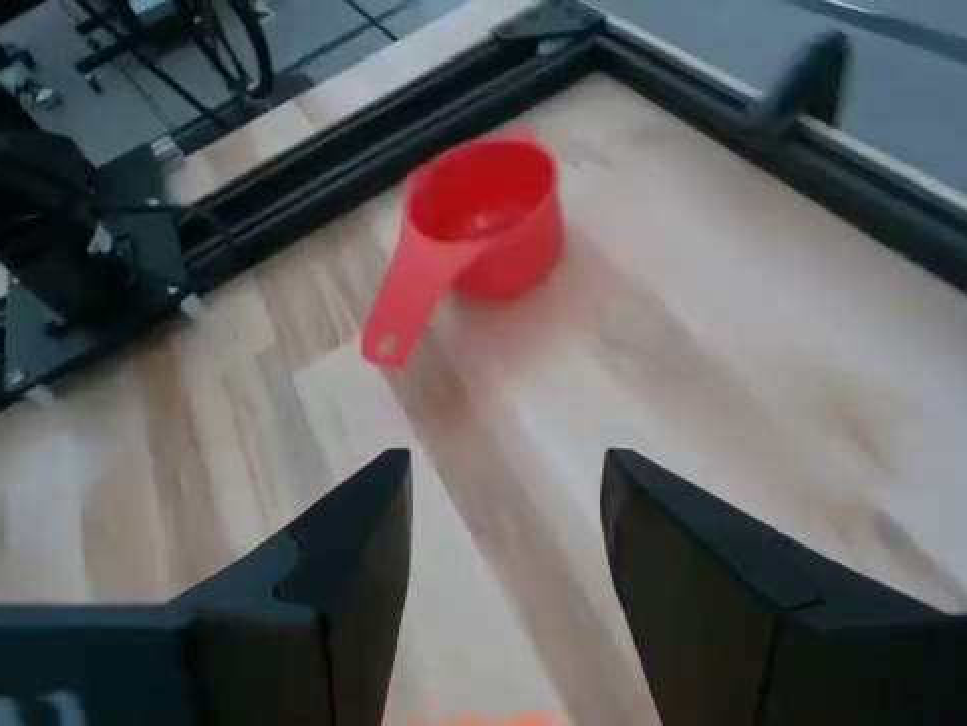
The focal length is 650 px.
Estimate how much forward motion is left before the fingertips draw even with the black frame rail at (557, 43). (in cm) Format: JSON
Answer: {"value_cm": 39}
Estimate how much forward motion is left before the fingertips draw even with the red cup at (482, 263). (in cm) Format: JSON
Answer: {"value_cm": 21}
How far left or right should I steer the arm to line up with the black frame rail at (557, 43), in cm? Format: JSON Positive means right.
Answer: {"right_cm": 7}
